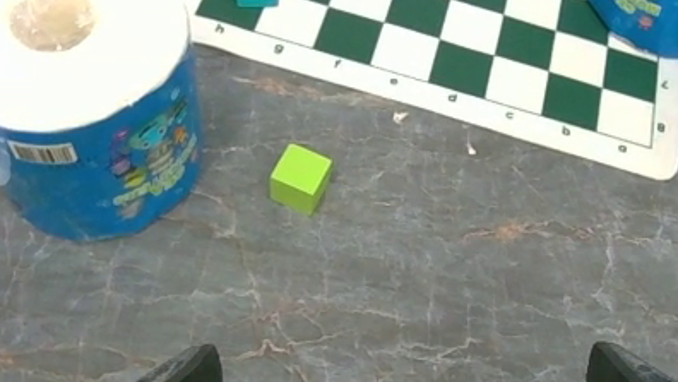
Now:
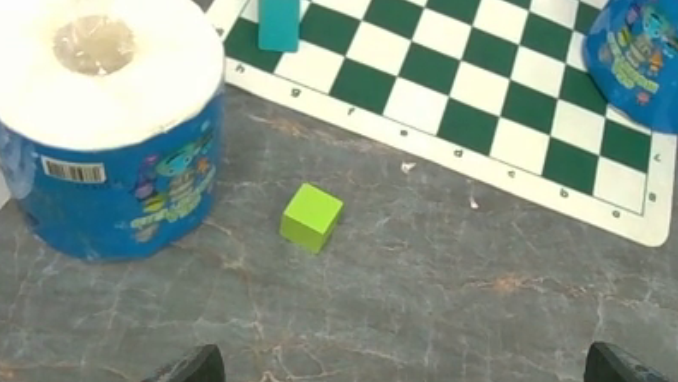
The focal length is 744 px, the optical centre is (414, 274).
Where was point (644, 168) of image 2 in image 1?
[651, 97]
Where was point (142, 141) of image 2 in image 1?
[109, 116]
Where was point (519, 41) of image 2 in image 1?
out of view
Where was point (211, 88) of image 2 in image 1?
[177, 54]
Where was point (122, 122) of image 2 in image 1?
[86, 98]
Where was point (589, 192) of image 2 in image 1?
[593, 128]
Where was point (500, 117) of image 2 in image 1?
[495, 56]
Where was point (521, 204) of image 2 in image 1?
[521, 146]
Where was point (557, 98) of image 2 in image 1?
[555, 30]
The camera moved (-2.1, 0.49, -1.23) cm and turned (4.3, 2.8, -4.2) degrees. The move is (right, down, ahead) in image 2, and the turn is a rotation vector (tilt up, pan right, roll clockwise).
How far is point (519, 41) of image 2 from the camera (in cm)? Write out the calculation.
Match in image 1: out of view, so can't triangulate
Depth ≈ 54.2 cm
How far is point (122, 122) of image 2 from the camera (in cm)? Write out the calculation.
Match in image 1: (86, 98)
Lens distortion: small
With the camera's turn undone = (86, 98) rotated by (-4.3, -2.8, 4.2) degrees = (59, 128)
Parallax in x = 59 - 122 = -63 px
Pixels from centre = 59 - 414 = -355 px
Depth = (focal length * move right - pixels from centre * move ahead) / parallax = (744 * (-2.1) - (-355) * (-1.23)) / (-63) = (-1562.4 - 436.65) / (-63) = -1999.05 / (-63) = 31.7 cm
